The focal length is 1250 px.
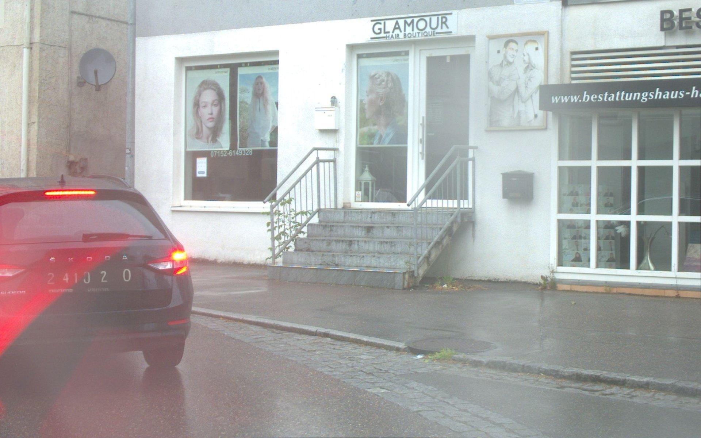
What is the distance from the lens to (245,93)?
2265 cm

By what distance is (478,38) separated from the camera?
17069 mm

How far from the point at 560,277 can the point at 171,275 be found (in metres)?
8.32

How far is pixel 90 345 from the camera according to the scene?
8464 millimetres

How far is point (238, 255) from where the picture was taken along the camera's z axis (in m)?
19.3

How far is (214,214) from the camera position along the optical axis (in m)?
19.6

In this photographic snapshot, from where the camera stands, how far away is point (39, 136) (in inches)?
872

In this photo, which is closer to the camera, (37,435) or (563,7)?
(37,435)

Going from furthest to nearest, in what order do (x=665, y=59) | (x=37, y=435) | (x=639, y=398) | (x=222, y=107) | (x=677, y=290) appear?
(x=222, y=107), (x=665, y=59), (x=677, y=290), (x=639, y=398), (x=37, y=435)

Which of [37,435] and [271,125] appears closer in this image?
[37,435]

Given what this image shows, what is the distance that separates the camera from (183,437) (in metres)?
7.44

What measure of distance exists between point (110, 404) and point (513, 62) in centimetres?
961

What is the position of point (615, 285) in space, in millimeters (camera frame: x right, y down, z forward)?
(3289, 867, 15385)

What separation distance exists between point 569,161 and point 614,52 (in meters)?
1.51

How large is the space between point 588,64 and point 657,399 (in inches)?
314

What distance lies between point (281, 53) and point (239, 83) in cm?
104

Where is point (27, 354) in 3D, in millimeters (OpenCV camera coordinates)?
(-2129, 920, 8299)

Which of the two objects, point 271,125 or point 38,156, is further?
point 38,156

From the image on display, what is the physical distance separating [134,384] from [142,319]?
443 mm

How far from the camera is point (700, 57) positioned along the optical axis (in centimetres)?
1561

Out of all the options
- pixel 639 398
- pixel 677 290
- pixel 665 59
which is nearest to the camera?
pixel 639 398

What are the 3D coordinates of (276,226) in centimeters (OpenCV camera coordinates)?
(-108, 19, 1891)

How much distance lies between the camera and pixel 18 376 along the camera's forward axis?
8261mm
